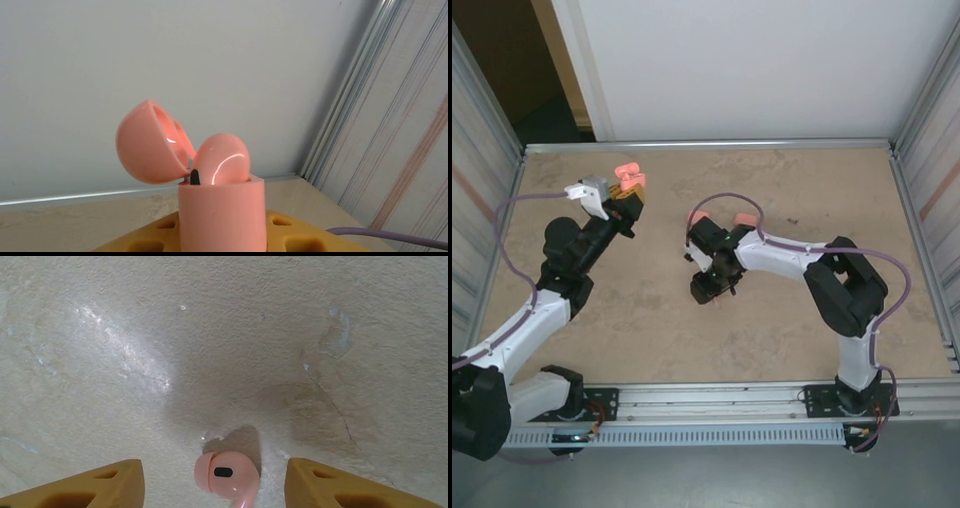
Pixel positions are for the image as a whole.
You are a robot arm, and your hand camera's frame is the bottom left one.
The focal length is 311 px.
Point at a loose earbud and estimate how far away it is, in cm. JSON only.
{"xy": [227, 479], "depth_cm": 10.4}
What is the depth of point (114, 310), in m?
0.107
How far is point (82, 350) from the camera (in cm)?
11.4
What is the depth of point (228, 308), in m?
0.098
